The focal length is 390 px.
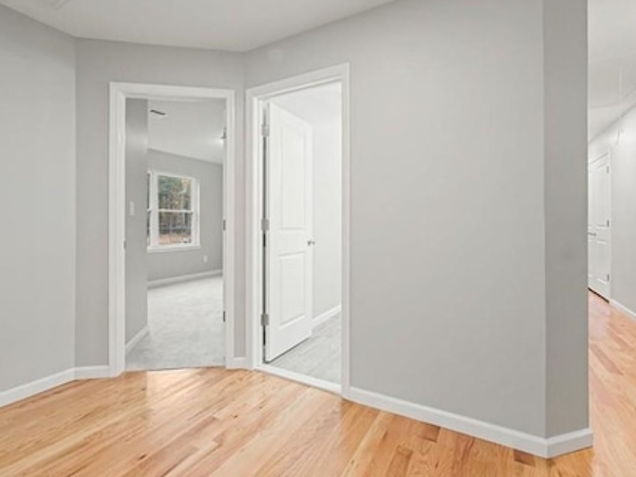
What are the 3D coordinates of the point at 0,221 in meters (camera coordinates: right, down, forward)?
(-1.90, -0.10, 2.24)

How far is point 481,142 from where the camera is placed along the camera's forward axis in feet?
6.67

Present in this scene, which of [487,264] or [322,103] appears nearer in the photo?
[487,264]

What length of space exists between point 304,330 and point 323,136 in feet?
6.98

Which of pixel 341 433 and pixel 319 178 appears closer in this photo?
pixel 341 433

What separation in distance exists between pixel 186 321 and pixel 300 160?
7.70 ft

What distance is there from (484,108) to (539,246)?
73 centimetres

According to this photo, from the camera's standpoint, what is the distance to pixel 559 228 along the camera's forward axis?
6.32ft

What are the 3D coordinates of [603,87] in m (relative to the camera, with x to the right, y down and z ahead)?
(2.69, -1.44, 3.88)

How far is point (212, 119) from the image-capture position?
5.23 meters

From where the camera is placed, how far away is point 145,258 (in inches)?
144

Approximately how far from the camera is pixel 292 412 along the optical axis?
2.28m

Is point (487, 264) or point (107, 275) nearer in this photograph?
point (487, 264)

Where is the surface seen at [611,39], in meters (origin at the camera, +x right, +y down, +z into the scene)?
(2.04, -1.40, 2.86)

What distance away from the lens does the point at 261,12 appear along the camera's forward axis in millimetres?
2330

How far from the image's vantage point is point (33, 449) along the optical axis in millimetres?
1832

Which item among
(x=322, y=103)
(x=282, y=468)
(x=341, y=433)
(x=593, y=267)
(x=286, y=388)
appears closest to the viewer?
(x=282, y=468)

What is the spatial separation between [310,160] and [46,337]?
97.3 inches

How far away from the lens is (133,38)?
8.58 ft

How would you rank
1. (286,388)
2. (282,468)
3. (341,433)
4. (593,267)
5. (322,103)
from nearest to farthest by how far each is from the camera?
(282,468) → (341,433) → (286,388) → (322,103) → (593,267)

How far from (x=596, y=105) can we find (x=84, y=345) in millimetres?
5502

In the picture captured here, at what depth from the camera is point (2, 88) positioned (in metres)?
2.22

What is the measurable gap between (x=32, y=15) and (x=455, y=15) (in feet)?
8.24
